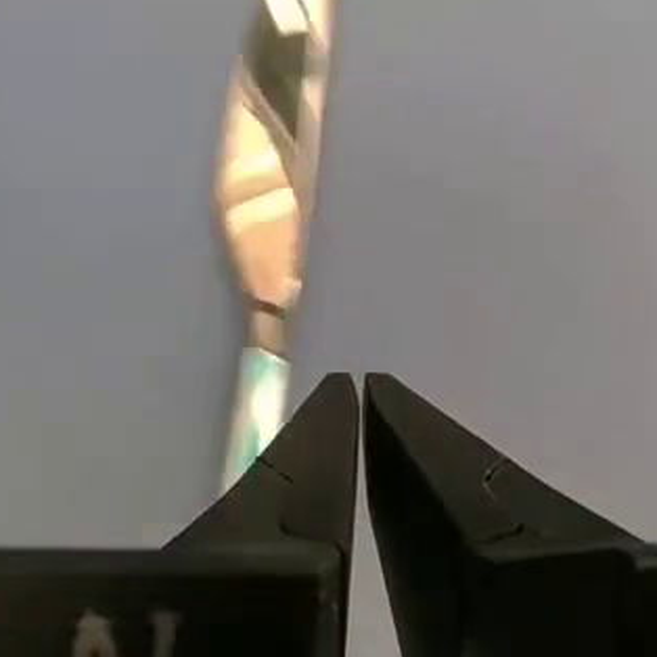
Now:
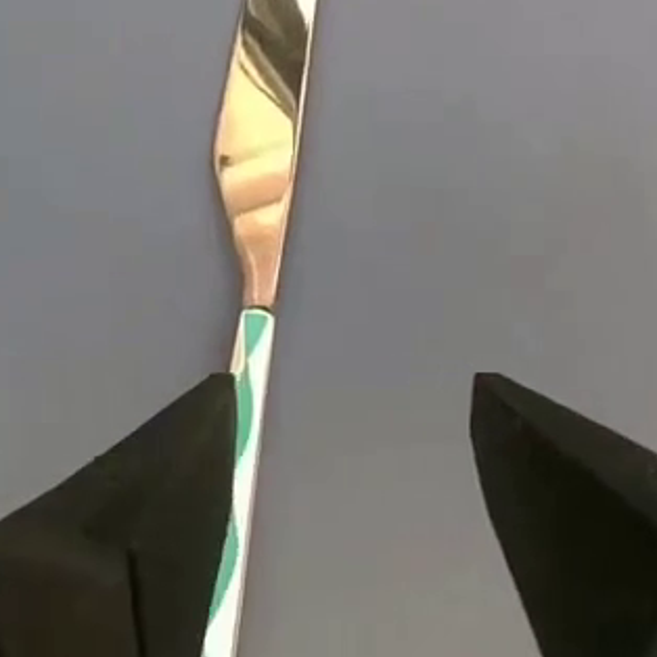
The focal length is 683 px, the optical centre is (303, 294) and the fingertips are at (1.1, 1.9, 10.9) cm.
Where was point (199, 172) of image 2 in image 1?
[202, 191]
